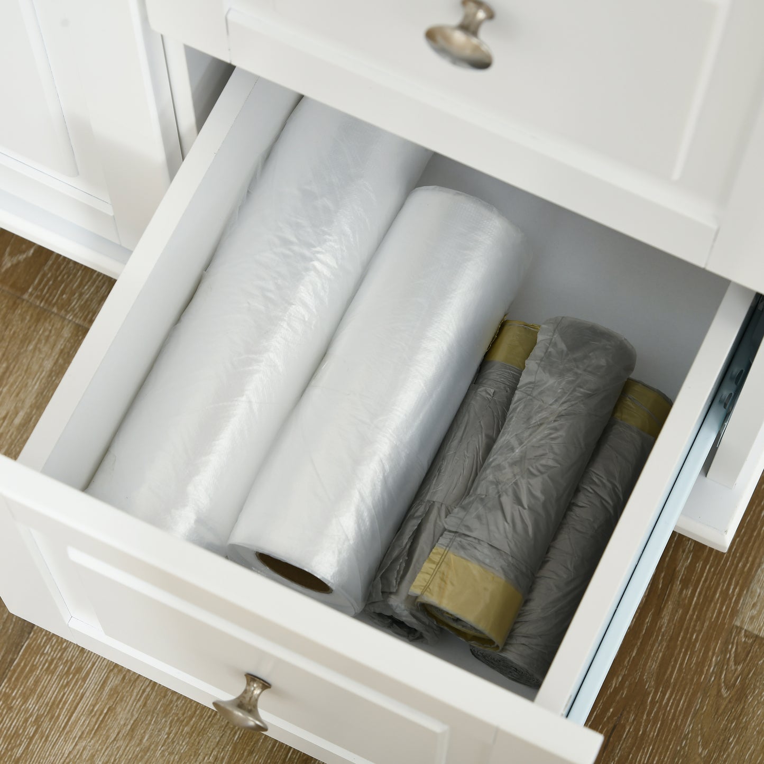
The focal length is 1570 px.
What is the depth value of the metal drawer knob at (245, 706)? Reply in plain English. 792 mm, roughly.
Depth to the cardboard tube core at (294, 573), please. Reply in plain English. I'd say 835 mm.
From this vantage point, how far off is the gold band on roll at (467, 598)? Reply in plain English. Maybe 783 mm.
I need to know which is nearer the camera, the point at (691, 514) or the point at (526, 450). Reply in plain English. The point at (526, 450) is closest.
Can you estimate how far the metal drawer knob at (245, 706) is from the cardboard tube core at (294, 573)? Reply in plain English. 78 mm or so.
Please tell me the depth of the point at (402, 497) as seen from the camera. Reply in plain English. Approximately 833 mm.
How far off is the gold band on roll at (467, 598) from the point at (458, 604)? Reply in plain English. It's about 5 mm.
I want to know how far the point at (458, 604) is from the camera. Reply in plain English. 782 mm from the camera.
